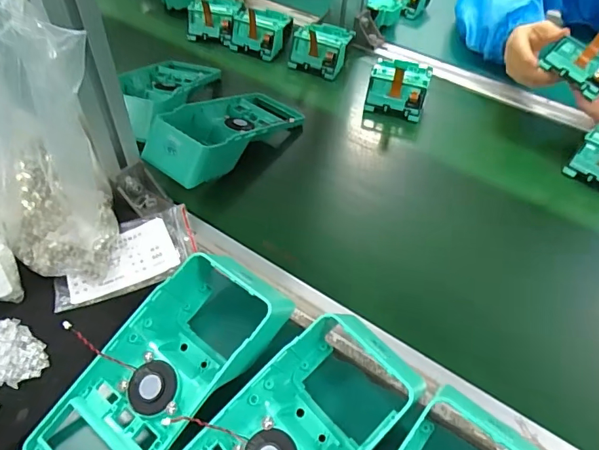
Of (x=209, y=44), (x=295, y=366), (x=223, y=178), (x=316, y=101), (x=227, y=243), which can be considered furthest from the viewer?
(x=209, y=44)

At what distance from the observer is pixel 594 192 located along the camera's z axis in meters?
0.504

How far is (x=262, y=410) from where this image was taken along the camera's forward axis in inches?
11.77

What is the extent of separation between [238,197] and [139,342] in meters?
0.226

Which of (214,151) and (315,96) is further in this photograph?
(315,96)

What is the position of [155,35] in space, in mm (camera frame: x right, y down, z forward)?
(-220, -290, 682)

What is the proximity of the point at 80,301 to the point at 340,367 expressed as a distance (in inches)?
8.50

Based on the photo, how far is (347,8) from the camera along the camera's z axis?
0.667 m

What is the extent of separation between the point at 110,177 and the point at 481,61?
568mm

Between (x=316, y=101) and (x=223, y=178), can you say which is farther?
(x=316, y=101)

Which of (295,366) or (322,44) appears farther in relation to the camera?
(322,44)

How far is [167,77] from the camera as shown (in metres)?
0.591

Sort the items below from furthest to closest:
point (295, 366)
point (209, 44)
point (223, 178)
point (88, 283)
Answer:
point (209, 44) → point (223, 178) → point (88, 283) → point (295, 366)

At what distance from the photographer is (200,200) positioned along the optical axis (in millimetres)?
467

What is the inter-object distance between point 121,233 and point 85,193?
4.6 cm

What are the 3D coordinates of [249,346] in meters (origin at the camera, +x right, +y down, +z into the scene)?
(-0.034, 0.083, 0.305)

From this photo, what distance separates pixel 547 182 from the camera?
0.520 meters

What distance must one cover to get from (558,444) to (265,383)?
215 millimetres

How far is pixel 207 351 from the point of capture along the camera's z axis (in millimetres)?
343

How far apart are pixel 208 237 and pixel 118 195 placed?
0.313 feet

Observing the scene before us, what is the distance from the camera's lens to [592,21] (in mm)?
741

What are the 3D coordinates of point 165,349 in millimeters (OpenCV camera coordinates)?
(-99, 92, 330)

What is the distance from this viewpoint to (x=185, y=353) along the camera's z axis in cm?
33.9
